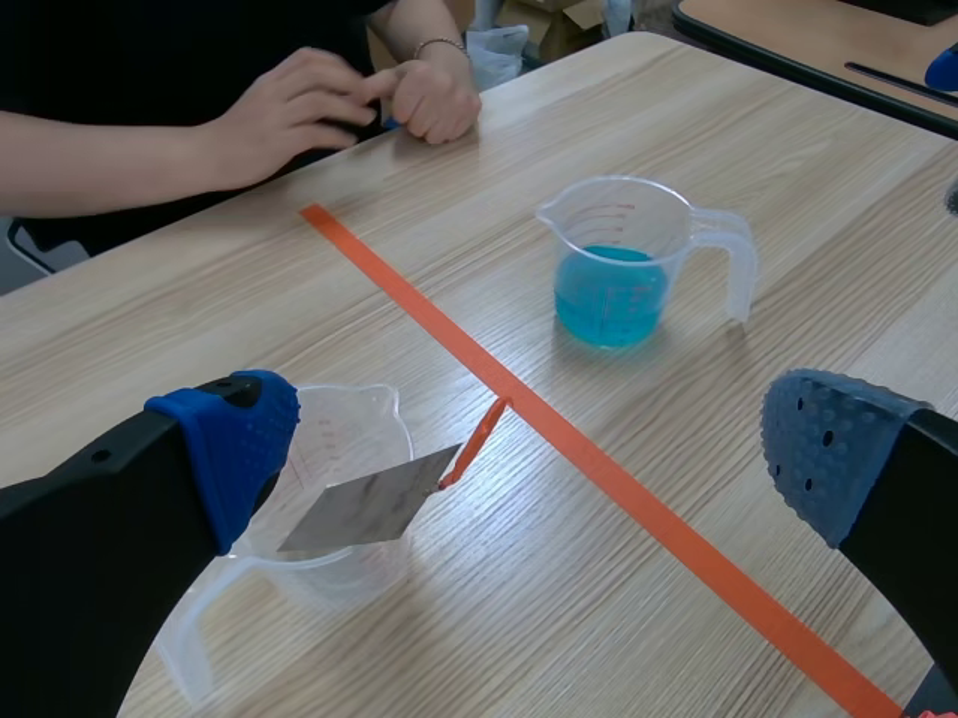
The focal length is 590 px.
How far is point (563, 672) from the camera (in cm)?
28.2
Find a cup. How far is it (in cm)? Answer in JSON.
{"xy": [626, 231], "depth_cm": 41.9}
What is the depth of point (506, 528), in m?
0.329
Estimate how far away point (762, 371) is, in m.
0.396
